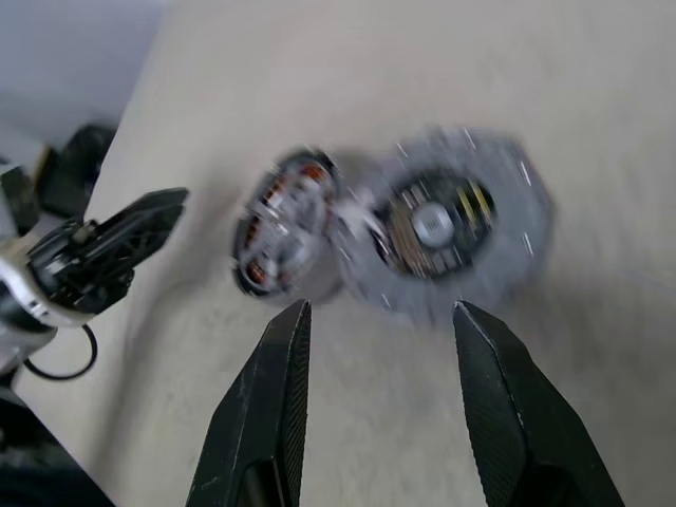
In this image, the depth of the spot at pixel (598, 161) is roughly 138 millimetres.
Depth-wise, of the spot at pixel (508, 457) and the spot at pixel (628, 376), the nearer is the spot at pixel (508, 457).
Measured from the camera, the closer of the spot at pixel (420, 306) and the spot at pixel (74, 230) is the spot at pixel (420, 306).
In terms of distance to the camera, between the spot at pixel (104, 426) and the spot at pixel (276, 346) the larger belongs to the spot at pixel (104, 426).
